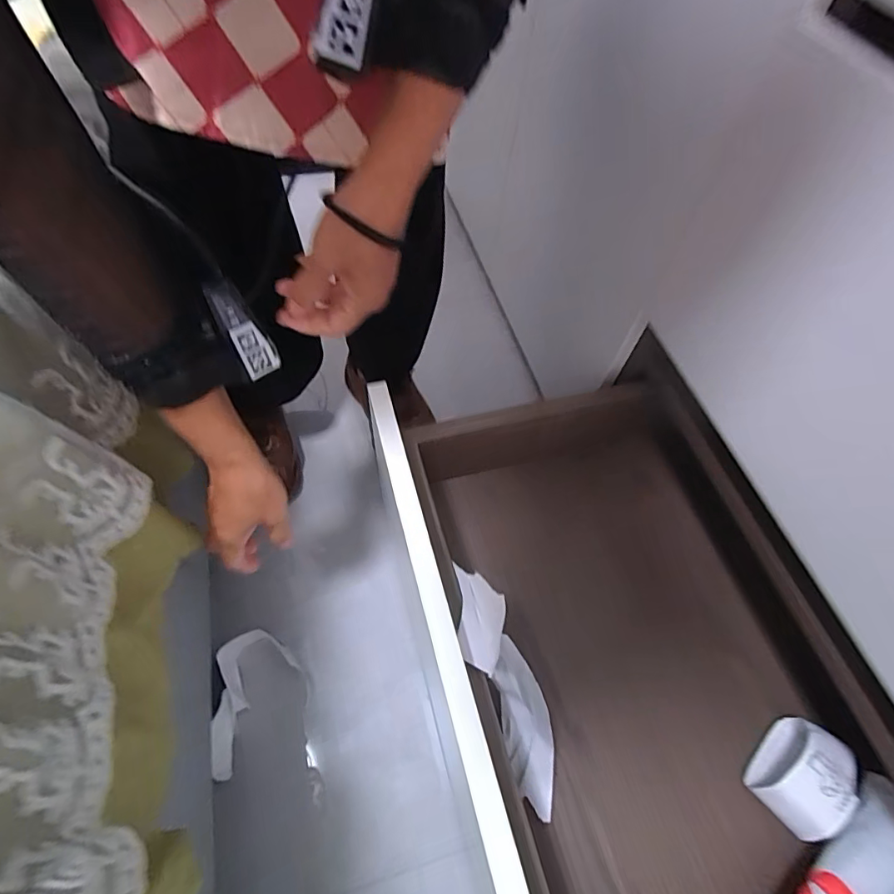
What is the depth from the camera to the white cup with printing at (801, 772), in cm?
42.1
